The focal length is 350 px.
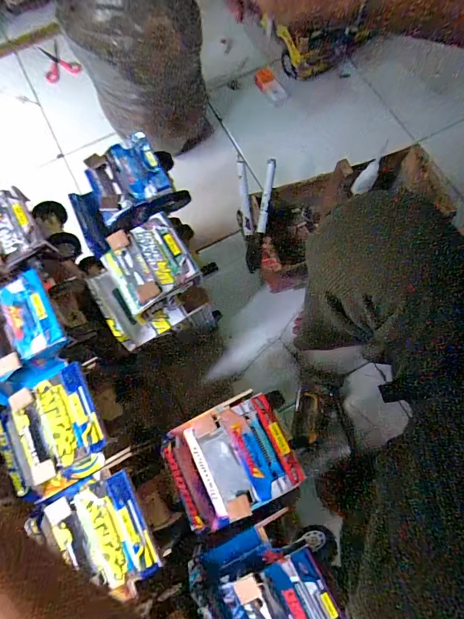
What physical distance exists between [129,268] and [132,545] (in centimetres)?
30.9

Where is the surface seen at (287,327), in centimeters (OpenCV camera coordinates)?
(11.9, 3.8, 74.5)

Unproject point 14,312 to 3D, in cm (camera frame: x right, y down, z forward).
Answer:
(-26.5, 0.4, 42.0)

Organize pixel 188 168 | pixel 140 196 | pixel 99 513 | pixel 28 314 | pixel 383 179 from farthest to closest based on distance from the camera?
pixel 188 168 > pixel 383 179 > pixel 140 196 > pixel 28 314 > pixel 99 513

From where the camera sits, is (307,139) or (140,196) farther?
(307,139)

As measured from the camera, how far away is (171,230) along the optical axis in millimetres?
442

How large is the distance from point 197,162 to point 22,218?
516 millimetres

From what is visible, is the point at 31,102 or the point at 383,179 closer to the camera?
the point at 383,179

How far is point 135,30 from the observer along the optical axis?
0.586m

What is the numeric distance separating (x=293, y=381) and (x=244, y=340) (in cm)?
13.4

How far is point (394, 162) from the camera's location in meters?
0.663

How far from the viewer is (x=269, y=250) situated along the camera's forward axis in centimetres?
61.5

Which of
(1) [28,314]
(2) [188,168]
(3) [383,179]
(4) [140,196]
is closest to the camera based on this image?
(1) [28,314]

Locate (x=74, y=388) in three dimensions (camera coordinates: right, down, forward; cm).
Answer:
(-17.8, 8.9, 39.0)

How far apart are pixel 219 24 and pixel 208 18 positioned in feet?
0.154

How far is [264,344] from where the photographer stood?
739 mm

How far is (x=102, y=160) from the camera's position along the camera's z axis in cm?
47.8

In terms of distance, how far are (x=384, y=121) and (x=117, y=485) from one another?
99.2 cm

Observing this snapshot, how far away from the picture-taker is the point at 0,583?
17.9 cm

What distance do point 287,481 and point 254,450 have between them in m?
0.045

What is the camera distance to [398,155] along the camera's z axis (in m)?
0.654

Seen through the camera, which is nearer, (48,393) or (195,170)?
(48,393)

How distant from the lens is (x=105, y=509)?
0.365 m
